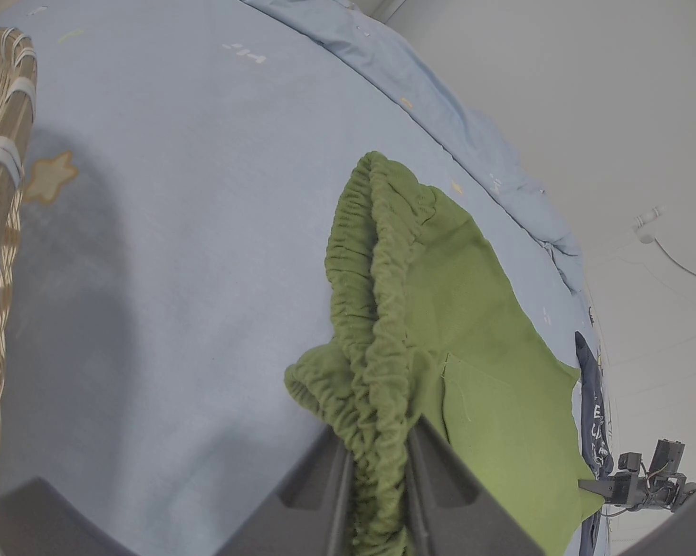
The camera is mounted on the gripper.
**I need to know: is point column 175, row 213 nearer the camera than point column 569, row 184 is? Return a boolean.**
true

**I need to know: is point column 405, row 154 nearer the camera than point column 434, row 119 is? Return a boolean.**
true

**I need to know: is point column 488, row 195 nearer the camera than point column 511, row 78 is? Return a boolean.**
true

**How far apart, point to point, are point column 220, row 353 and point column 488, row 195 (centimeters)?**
51.6

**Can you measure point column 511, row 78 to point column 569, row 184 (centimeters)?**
77.4

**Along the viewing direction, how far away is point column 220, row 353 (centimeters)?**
10.0

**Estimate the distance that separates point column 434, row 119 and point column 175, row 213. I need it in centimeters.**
45.5

